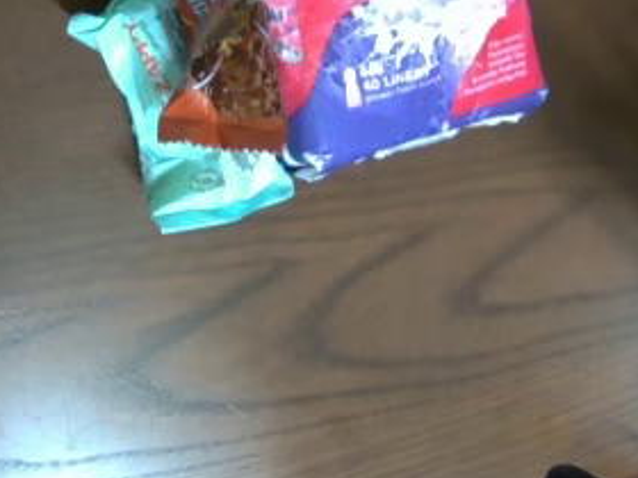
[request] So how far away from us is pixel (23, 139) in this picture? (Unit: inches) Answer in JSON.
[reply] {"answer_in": 12.5}
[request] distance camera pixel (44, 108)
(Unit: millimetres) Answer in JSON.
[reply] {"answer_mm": 321}
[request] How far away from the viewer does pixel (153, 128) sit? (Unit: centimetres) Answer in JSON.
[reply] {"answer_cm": 31.1}
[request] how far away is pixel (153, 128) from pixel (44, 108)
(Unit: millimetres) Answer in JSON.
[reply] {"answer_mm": 56}
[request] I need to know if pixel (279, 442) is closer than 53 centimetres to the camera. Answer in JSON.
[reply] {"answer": true}
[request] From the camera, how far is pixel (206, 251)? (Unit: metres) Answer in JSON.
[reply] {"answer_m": 0.364}
